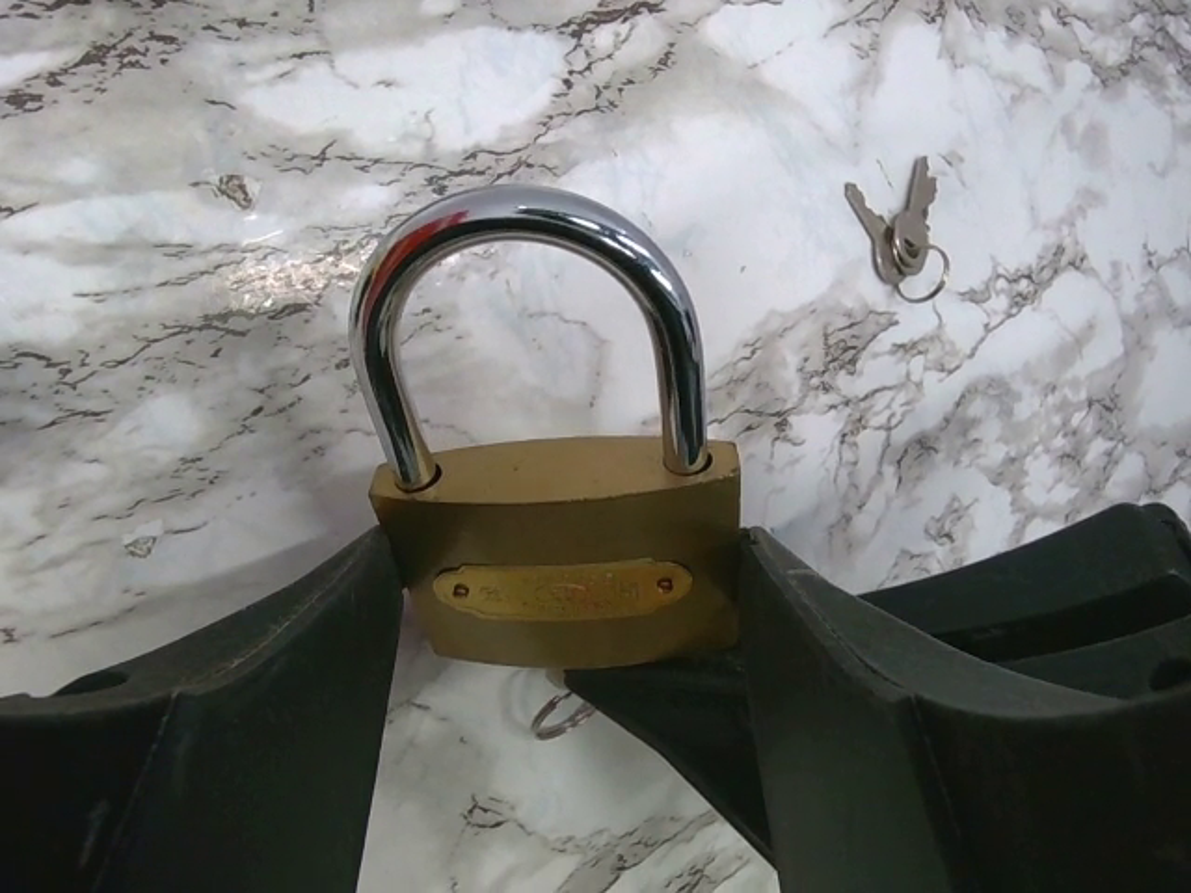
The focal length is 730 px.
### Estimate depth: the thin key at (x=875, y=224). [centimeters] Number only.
24.3

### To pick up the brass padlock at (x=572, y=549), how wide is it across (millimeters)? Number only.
58

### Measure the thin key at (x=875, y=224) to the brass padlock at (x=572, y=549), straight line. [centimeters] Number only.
17.4

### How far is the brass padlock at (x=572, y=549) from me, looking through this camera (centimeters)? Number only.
13.5

